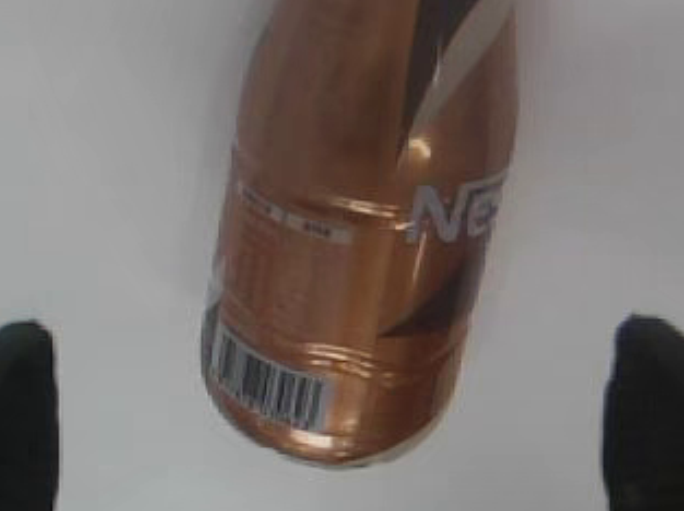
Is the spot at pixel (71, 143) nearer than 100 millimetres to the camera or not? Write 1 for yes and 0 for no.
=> 0
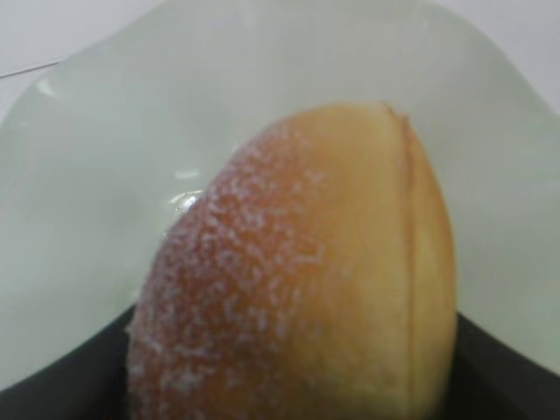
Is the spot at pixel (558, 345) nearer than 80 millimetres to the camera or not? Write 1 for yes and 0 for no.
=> 0
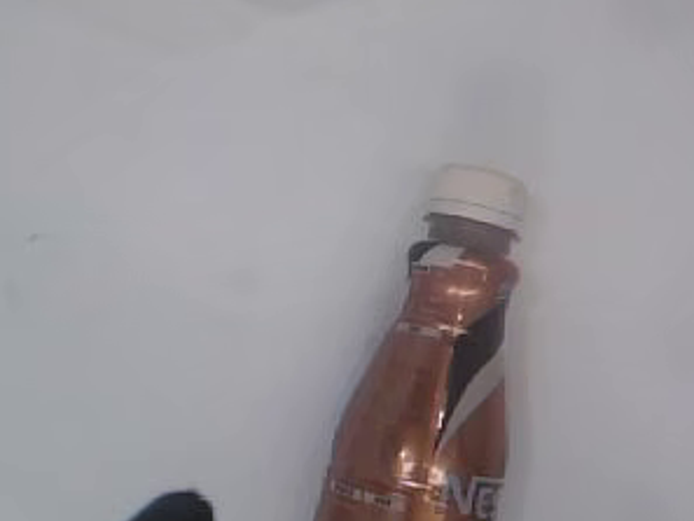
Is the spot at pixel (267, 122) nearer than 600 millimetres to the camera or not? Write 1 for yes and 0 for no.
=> 1
